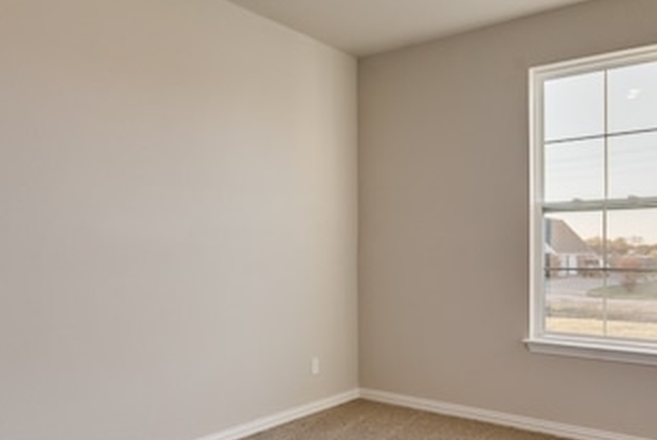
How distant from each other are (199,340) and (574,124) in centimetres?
270

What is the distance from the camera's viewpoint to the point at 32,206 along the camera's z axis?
2.77 meters

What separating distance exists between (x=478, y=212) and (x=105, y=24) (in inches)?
99.5

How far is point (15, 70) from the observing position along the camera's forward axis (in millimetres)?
2736

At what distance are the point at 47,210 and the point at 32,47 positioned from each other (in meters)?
0.75

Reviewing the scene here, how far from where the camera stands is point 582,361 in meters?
3.45

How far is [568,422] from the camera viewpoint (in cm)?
349

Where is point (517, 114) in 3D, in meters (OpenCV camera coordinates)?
(1.26, -0.69, 3.81)

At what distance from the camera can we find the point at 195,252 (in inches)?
136

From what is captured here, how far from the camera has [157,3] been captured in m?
3.31

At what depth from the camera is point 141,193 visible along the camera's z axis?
10.5 ft

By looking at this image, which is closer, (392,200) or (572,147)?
(572,147)

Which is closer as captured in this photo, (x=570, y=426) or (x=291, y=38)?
(x=570, y=426)

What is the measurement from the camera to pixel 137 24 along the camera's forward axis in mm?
3213

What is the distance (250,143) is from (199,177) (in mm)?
468

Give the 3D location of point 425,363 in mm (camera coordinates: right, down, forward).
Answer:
(722, 1059, 4171)

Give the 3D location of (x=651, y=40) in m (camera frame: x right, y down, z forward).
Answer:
(1.87, -1.02, 3.29)

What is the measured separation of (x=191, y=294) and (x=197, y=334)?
240 mm

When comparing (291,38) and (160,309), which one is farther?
(291,38)

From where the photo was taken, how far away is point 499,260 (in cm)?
386

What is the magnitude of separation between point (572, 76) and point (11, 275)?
338 cm
